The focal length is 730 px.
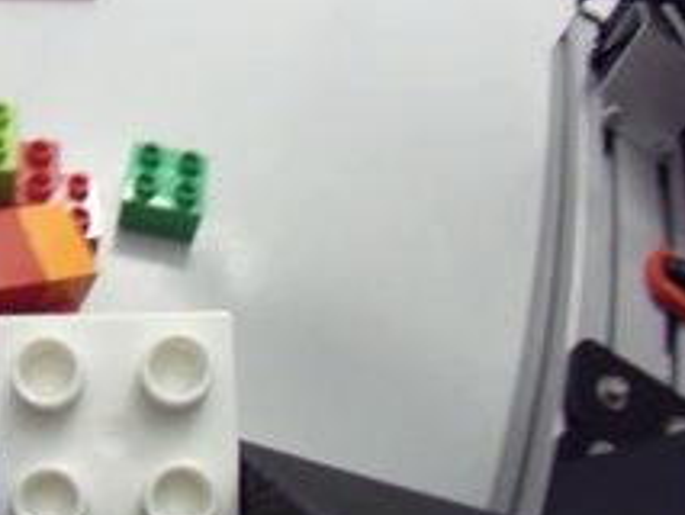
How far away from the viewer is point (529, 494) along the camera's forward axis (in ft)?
0.796

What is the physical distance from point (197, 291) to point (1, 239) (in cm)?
8.2

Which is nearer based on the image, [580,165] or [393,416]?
[393,416]

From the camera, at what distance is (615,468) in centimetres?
21.7

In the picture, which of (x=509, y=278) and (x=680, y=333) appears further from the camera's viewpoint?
(x=509, y=278)

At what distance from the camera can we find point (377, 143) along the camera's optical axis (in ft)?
1.183

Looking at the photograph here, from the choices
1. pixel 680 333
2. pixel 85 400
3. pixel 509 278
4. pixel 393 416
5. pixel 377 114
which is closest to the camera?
pixel 85 400

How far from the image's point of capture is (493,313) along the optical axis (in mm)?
326

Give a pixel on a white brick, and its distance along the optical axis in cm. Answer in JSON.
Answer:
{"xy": [117, 420], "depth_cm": 8.7}

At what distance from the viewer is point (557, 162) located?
0.386m

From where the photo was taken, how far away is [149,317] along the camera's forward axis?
0.312 ft

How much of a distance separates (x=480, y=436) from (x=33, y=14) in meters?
0.288

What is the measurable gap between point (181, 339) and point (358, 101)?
296 mm

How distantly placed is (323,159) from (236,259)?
0.250 ft

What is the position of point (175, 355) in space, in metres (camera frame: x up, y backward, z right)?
(-0.013, -0.094, -0.022)

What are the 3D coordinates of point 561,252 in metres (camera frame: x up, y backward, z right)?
(0.002, -0.330, 0.103)

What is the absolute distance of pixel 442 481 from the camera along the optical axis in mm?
269

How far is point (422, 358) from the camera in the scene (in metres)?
0.296
